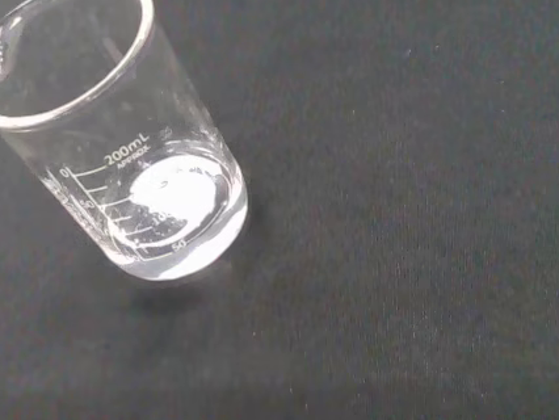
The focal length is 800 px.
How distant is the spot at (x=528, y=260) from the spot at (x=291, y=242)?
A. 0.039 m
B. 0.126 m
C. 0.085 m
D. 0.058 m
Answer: C
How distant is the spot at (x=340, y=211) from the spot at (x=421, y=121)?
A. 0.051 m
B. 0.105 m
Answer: A
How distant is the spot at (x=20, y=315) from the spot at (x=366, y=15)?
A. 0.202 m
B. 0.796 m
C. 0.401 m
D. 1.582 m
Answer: A
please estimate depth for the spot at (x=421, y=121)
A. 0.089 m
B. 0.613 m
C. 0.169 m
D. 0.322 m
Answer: D
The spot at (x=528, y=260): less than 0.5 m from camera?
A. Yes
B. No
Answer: A
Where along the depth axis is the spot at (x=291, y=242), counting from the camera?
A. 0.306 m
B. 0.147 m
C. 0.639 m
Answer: A
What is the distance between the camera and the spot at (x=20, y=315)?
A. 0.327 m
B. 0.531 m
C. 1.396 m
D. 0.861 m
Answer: A
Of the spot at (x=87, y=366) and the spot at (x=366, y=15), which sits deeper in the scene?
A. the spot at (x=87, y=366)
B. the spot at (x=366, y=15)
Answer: B
